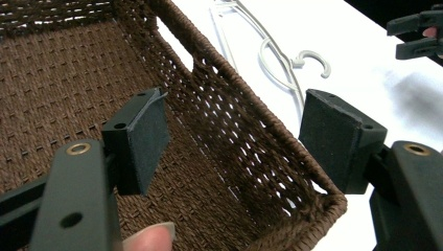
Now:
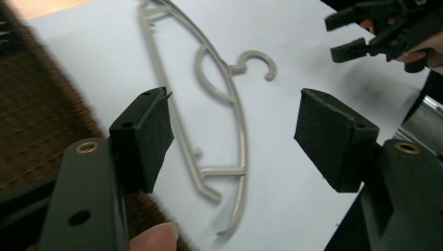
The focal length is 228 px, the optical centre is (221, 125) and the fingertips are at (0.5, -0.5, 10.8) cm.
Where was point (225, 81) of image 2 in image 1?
[285, 71]
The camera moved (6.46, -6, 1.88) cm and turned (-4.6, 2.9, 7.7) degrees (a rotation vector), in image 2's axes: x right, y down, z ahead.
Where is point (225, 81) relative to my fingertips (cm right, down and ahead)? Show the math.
In image 1: (285, 71)
Lens distortion: small
Corrected for the turn = (285, 71) rotated by (4.6, -2.9, -7.7) degrees = (265, 45)
Disparity in x = 265 - 225 = 40 px
Pixels from centre = 265 - 221 = 44 px
Depth = (focal length · move right - pixels from centre · move ahead) / disparity = (228 · 6.46 - 44 · 1.88) / 40 = (1472.88 - 82.72) / 40 = 1390.16 / 40 = 34.8 cm
Right of the camera = (x - centre x) · depth / focal length = (225 - 221) · 34.8 / 228 = 0.6 cm
Down from the camera = (y - centre y) · depth / focal length = (81 - 125) · 34.8 / 228 = -6.7 cm
Offset = (right, down, depth) - fingertips = (0.6, -6.7, 34.8) - (0.5, -0.5, 10.8) = (0.1, -6.2, 24.0) cm
Between the fingers? no
